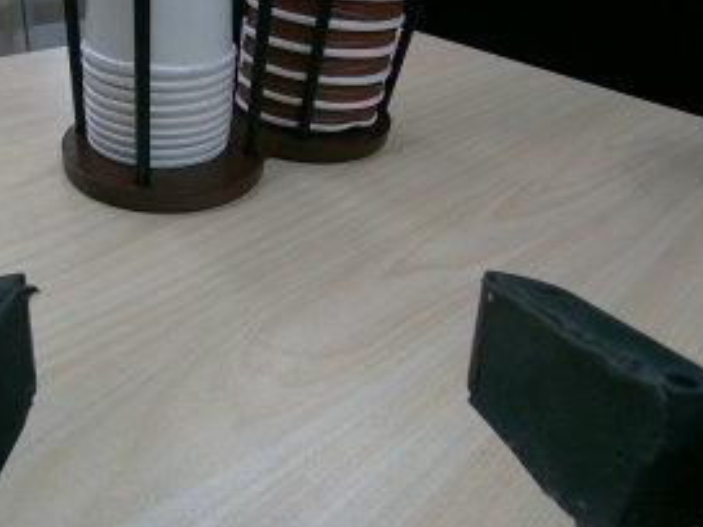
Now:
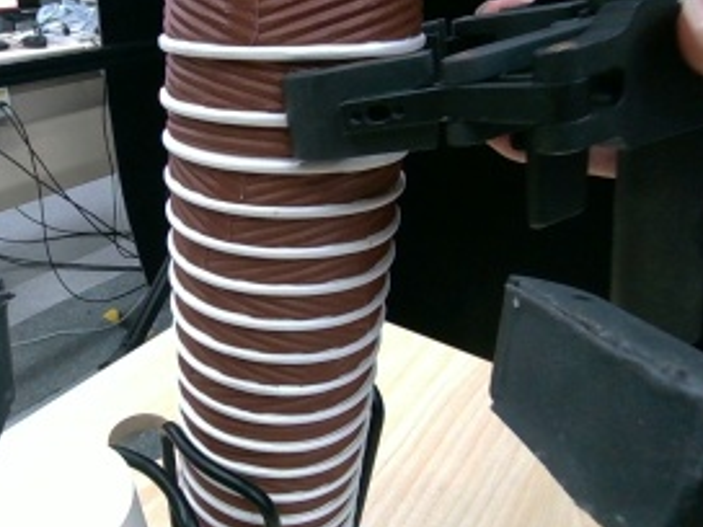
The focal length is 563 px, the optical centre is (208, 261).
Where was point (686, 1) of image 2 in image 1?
out of view
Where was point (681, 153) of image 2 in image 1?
out of view
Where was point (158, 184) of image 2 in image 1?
hidden
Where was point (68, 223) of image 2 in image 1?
hidden
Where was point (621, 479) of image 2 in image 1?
on the gripper
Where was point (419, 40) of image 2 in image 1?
out of view
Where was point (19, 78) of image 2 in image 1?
out of view
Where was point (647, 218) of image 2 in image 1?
out of view
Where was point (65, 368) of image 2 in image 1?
hidden
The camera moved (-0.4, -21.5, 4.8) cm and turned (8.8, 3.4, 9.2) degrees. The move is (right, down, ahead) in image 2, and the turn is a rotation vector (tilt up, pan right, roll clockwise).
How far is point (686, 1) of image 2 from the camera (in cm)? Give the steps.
Same point in image 1: out of view, so can't triangulate
Estimated depth ≈ 11.4 cm
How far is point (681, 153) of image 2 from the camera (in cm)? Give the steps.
Same point in image 1: out of view, so can't triangulate
Estimated depth ≈ 16.1 cm
